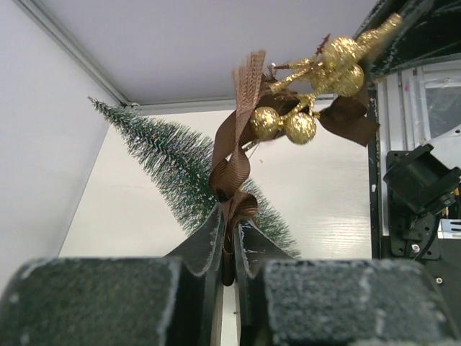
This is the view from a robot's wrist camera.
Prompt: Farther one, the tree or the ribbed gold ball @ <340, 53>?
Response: The tree is more distant.

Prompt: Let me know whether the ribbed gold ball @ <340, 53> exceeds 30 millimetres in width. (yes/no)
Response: no

